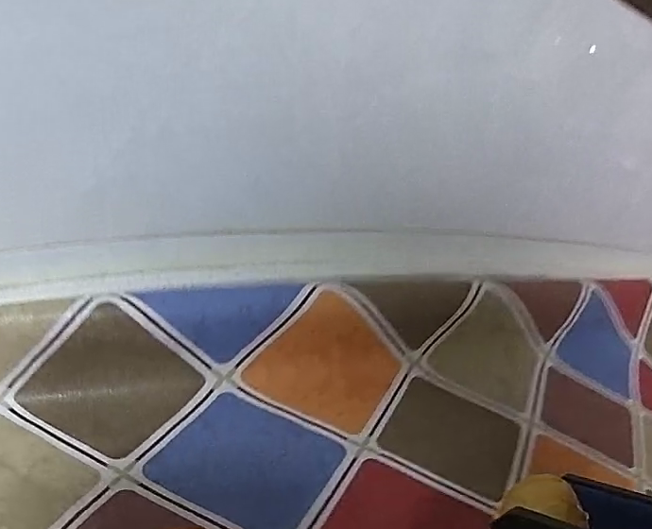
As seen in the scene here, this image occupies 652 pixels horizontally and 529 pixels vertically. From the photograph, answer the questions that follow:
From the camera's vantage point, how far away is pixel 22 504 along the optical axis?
185mm

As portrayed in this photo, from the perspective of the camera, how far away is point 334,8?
0.261 m

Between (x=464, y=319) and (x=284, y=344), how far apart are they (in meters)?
0.112

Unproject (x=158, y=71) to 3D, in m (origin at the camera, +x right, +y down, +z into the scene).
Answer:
(-0.067, -0.088, 0.240)

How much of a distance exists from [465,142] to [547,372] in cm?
15.2

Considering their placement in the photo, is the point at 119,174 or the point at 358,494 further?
the point at 119,174

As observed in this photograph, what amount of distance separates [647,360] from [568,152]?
0.172 m

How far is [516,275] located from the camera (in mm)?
374

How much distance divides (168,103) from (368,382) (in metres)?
0.170

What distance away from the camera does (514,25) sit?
30.8 centimetres

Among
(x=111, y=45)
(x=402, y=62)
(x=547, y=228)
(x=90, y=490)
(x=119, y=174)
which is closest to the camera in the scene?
(x=90, y=490)

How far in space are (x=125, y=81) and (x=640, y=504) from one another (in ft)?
0.805

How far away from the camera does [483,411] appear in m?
0.304

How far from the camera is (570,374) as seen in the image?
1.191 ft

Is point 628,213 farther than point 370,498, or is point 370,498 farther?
point 628,213

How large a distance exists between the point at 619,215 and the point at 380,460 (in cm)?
31.0

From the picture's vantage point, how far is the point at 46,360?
235mm

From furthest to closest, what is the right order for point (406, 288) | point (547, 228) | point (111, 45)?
point (547, 228)
point (406, 288)
point (111, 45)

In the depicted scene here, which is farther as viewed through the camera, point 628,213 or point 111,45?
point 628,213

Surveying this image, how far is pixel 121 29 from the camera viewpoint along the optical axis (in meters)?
0.223

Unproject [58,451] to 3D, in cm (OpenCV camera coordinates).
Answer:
(-11.1, 7.6, 21.4)

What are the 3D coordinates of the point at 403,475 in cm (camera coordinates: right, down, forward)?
(3.7, 9.2, 24.8)

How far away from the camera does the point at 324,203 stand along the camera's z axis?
1.018 ft
